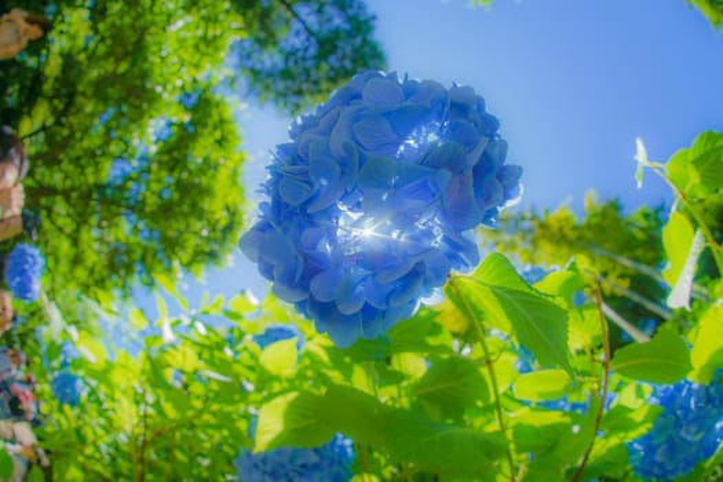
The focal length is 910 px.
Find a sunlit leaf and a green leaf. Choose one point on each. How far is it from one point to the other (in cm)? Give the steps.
Sunlit leaf: pixel (654, 360), depth ≈ 67.8 cm
Green leaf: pixel (378, 430), depth ≈ 65.6 cm
Offset in the image plane ≈ 21.3 cm
Depth offset = 67.8 - 65.6 = 2.2 cm
Total distance = √(offset in the image plane² + depth offset²) = √(21.3² + 2.2²) = 21.4 cm
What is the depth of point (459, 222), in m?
0.592
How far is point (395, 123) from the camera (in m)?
0.607
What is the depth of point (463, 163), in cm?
59.2
